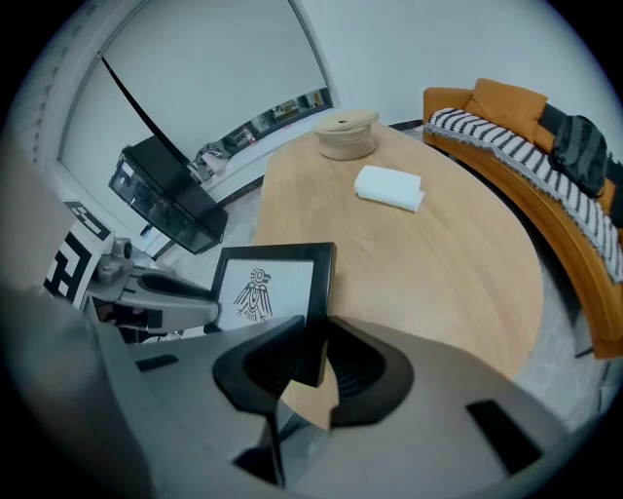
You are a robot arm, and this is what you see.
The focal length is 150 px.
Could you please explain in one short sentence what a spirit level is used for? A spirit level is used to check whether a surface is perfectly horizontal or vertical.
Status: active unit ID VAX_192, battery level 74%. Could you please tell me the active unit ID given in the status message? The active unit ID is VAX_192.
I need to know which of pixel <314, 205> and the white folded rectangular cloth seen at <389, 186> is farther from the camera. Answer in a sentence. My answer is pixel <314, 205>.
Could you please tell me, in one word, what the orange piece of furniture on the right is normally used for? Sitting
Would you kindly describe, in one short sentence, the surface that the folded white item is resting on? It is resting on a light wooden tabletop with a rounded end.
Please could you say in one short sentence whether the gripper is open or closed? The gripper is nearly closed, with its jaws around the edge of a black frame.
